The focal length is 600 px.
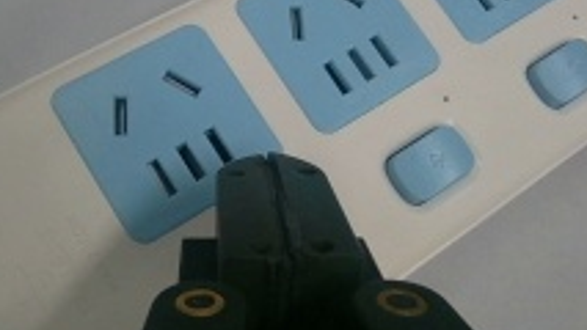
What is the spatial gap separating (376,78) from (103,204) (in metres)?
0.062

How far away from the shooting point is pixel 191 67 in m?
0.119

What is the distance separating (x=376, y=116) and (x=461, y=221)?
1.08 inches

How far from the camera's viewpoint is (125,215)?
0.357 ft

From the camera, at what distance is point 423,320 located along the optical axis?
0.234 ft

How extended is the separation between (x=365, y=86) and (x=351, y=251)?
5.7cm

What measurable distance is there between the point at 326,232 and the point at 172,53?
0.056 metres

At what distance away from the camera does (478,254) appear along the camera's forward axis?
15.9 centimetres

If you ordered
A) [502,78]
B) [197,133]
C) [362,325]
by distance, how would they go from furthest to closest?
1. [502,78]
2. [197,133]
3. [362,325]

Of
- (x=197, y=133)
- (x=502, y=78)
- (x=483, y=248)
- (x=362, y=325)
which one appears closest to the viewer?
(x=362, y=325)

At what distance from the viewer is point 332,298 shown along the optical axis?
0.079 meters

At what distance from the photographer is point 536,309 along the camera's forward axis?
0.160 m

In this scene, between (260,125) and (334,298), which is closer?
(334,298)

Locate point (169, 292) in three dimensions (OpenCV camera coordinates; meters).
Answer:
(-0.015, 0.016, 0.072)

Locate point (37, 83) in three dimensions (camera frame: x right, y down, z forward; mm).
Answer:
(-50, -16, 110)

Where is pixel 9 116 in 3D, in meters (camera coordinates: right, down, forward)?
(-0.054, -0.009, 0.107)

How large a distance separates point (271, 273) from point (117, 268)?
0.041 metres

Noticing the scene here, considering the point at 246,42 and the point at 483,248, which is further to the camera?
the point at 483,248

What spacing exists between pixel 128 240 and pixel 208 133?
2.6 centimetres

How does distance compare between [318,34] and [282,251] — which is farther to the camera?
[318,34]

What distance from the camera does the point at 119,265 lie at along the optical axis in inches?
4.19

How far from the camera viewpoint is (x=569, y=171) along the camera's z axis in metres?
0.173

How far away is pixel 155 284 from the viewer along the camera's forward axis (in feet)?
0.352
